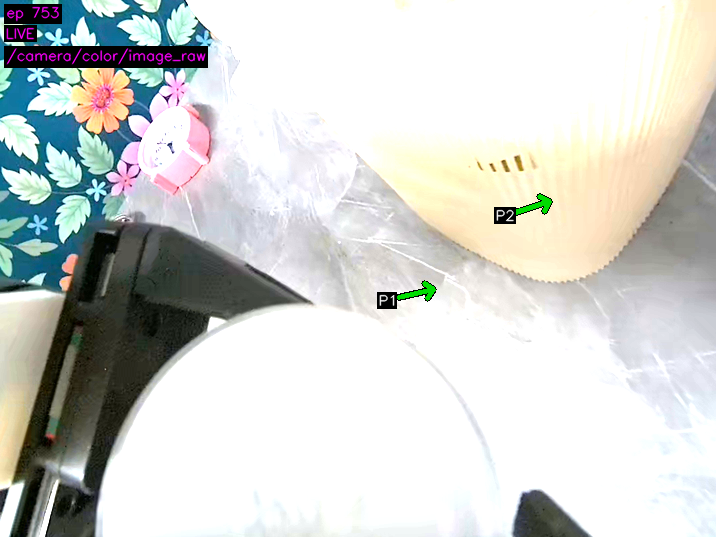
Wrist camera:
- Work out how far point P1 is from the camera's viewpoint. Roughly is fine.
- 0.43 m.
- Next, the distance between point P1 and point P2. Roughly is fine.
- 0.20 m.
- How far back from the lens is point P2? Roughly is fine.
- 0.24 m.
